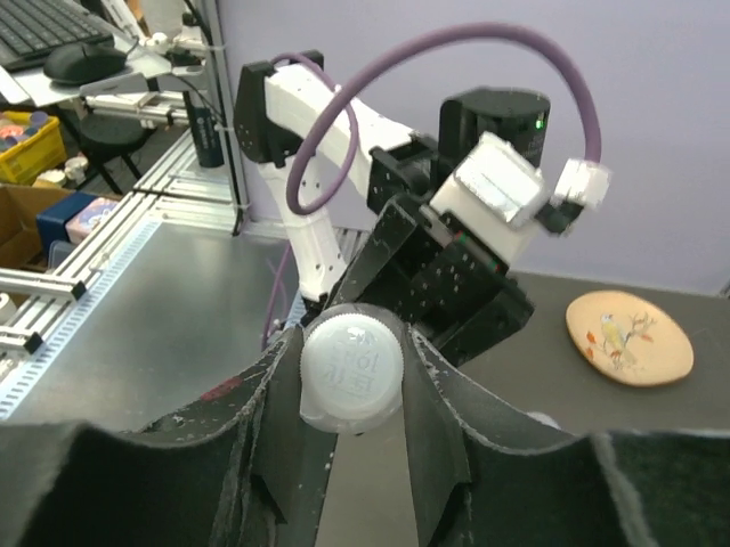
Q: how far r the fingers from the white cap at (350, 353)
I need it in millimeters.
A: From the end effector fingertips to the white cap at (350, 353) it is 18 millimetres.
